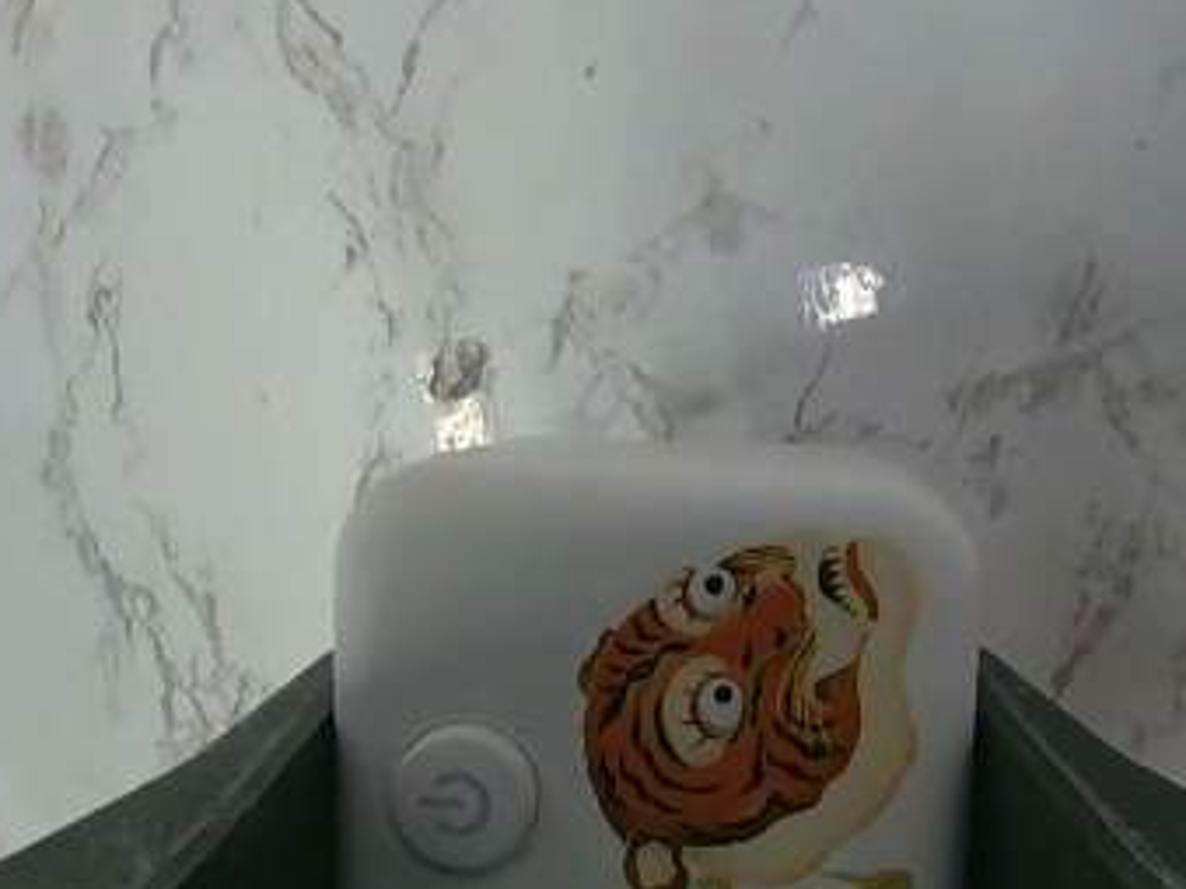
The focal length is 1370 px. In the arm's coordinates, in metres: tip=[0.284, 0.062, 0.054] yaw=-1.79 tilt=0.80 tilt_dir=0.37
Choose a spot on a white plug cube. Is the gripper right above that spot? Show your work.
White plug cube: pixel (655, 768)
Where the gripper would land: (658, 680)
Gap right in the image ≈ 0.016 m
Gap up in the image ≈ 0.005 m (measured parallel to the ground, though from here the point appears below the landing spot)
Image right, in the arm's axes = (cos(yaw), sin(yaw)) = (cos(-1.79), sin(-1.79)) = (-0.217, -0.976)
Image up, in the arm's axes = (-sin(yaw), cos(yaw)) = (0.976, -0.217)
Move = gap right * image right + gap up * image up = 0.016 * (-0.217, -0.976) + 0.005 * (0.976, -0.217) = (0.001, -0.017) m
Target = tip + move = (0.284, 0.062) + (0.001, -0.017) = (0.285, 0.045) m
Length of the move = sqrt(0.001^2 + (-0.017)^2) = 0.017 m
Lined up (within 0.02 m)? 0.017 < 0.02, so yes
